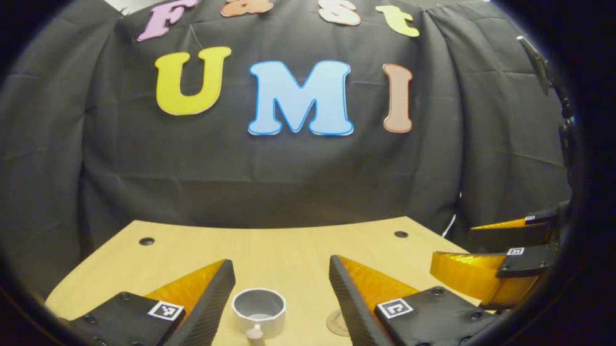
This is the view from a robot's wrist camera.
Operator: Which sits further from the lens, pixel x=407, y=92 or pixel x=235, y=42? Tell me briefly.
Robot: The farther one is pixel x=407, y=92.
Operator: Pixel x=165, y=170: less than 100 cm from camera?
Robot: yes
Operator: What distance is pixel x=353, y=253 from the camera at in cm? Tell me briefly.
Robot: 57.1 cm, roughly.
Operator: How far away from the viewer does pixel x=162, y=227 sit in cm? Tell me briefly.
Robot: The camera is 56.8 cm from pixel x=162, y=227.
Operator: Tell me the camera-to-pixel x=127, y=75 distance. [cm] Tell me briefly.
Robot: 47.9 cm.
